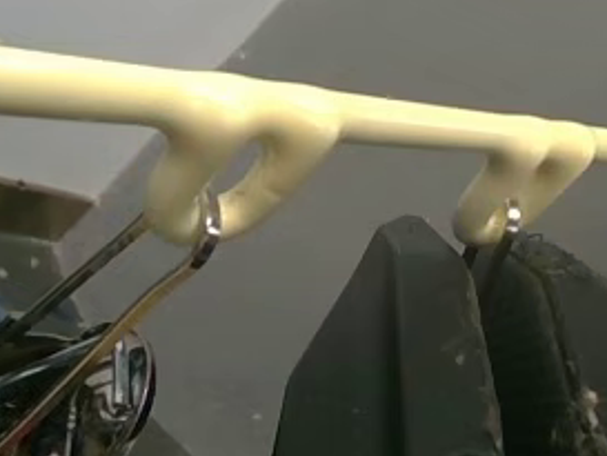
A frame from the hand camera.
<question>Let me know the depth of point (472, 259). (Unit: centimeters)</question>
<answer>9.1</answer>
<question>Find the depth of point (110, 101). (Unit: centimeters)</question>
<answer>7.2</answer>
<question>Find the depth of point (412, 421). (Unit: centimeters)</question>
<answer>6.4</answer>
<question>depth from camera for point (265, 132)
(Unit: centimeters)</question>
<answer>8.3</answer>
